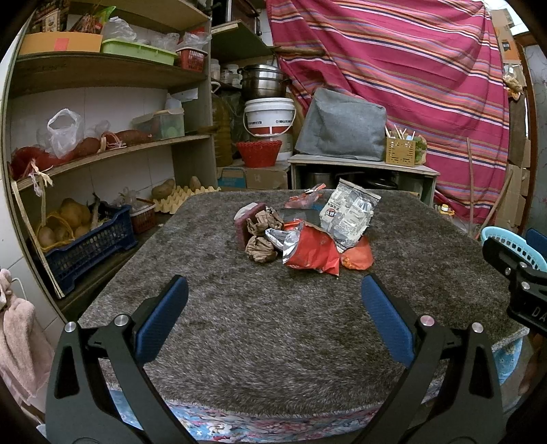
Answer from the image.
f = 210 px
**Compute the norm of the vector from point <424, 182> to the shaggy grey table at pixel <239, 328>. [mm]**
I'd say 1068 millimetres.

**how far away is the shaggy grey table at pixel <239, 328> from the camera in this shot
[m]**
Its depth is about 0.209 metres.

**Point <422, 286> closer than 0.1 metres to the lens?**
no

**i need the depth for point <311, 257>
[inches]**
Close to 10.6 inches.

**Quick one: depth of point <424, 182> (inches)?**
It's 33.7 inches away.

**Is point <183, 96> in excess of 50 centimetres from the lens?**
yes

